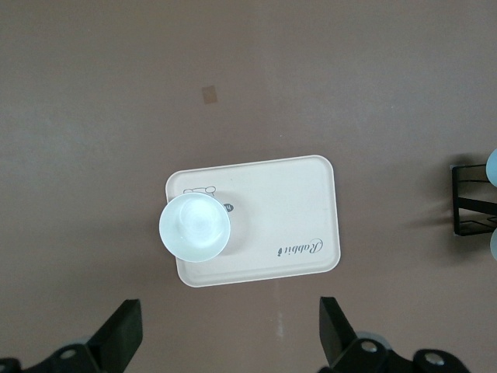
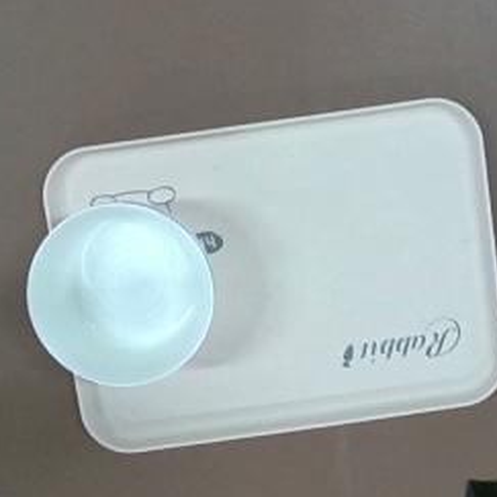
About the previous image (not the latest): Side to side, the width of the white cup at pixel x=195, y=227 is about 12 cm.
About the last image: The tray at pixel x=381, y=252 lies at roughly 56 cm from the camera.
